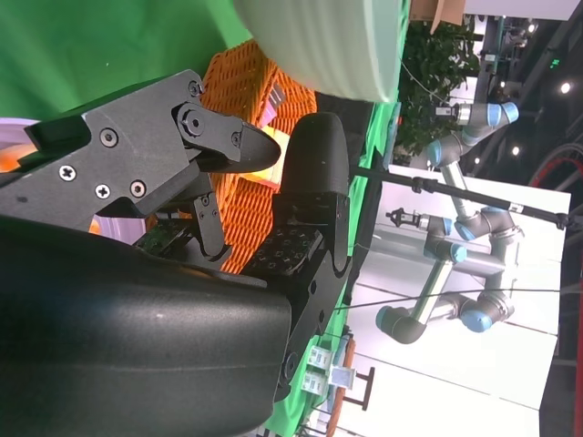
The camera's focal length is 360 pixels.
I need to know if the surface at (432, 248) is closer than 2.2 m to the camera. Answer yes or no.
yes

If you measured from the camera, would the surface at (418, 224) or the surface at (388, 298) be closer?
the surface at (418, 224)

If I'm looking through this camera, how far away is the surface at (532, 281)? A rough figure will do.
around 1.7 m

